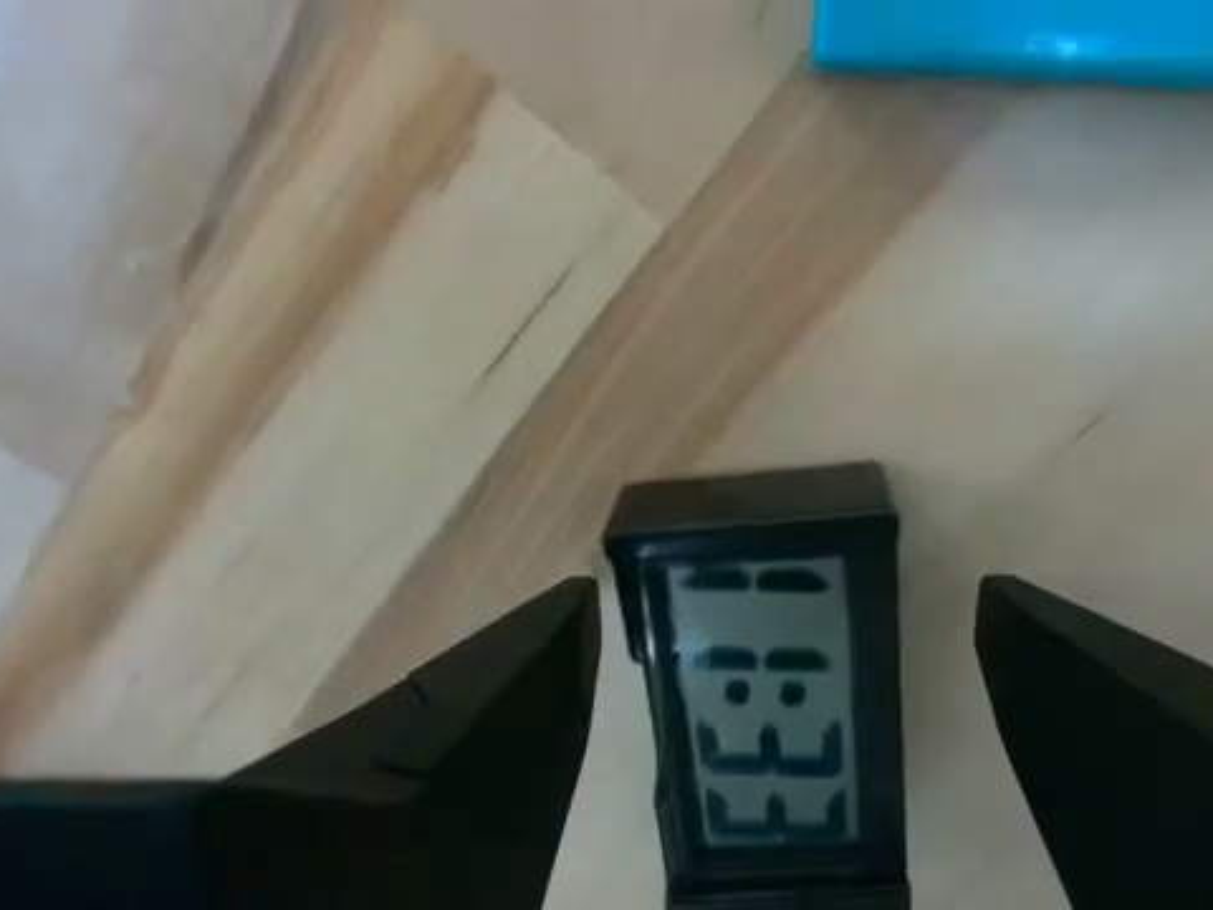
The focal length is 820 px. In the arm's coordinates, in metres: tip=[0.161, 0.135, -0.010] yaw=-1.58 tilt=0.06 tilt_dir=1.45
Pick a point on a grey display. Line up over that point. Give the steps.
Grey display: pixel (777, 691)
Where the gripper would land: (795, 605)
Offset right in the image ≈ -0.002 m
Offset up in the image ≈ -0.001 m
Image right, in the arm's axes = (cos(yaw), sin(yaw)) = (cos(-1.58), sin(-1.58)) = (-0.009, -1.000)
Image up, in the arm's axes = (-sin(yaw), cos(yaw)) = (1.000, -0.009)
Move = offset right × image right + offset up × image up = -0.002 × (-0.009, -1.000) + (-0.001) × (1.000, -0.009) = (-0.001, 0.002) m
New position = tip + move = (0.161, 0.135) + (-0.001, 0.002) = (0.160, 0.137) m
Distance to move = √((-0.001)² + 0.002²) = 0.002 m
Lined up already (within 0.02 m)? 0.002 < 0.02, so yes
